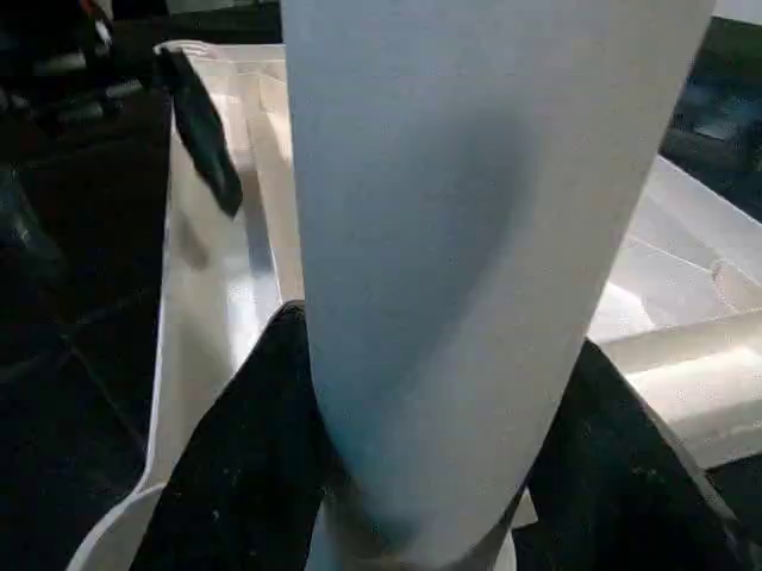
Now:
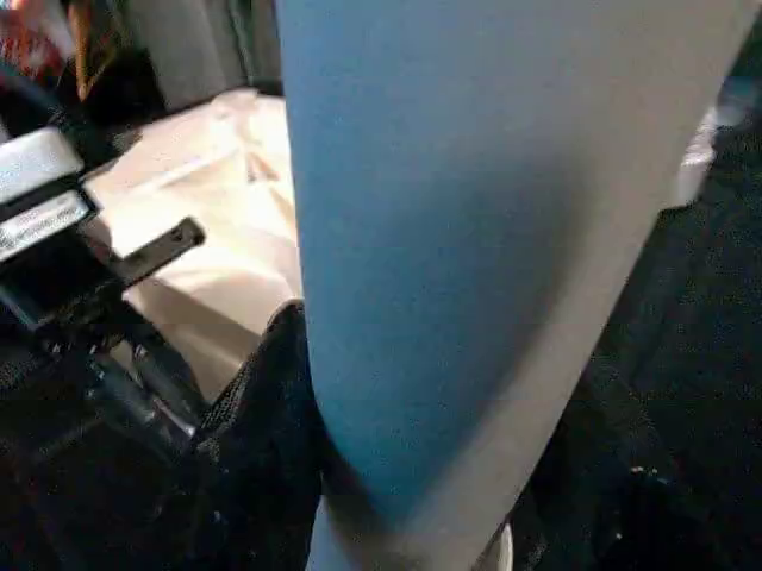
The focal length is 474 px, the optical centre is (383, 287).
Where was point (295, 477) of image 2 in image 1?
on the gripper
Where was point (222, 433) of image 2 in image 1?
on the gripper
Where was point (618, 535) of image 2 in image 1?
on the gripper
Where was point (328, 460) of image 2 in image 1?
on the gripper
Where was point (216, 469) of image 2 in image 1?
on the gripper
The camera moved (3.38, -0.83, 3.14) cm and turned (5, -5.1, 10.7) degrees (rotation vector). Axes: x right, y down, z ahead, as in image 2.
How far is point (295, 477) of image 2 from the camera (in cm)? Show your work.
Same point in image 1: it moves with the camera, so can't triangulate
Estimated depth ≈ 7.3 cm
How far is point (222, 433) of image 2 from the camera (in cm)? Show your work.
Same point in image 1: it moves with the camera, so can't triangulate
Estimated depth ≈ 6.5 cm
